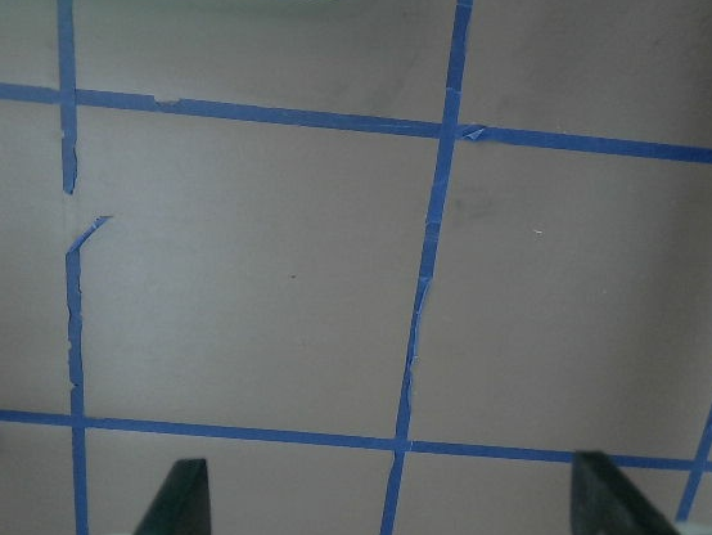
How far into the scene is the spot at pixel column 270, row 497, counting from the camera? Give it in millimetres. 471 mm
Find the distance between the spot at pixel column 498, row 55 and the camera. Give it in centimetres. 37.2 cm
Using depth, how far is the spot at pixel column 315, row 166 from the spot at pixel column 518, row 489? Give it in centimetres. 30.0 cm
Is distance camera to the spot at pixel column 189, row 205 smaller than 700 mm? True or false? True
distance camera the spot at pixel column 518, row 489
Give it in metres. 0.477 m
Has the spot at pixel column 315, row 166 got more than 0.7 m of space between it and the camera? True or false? False
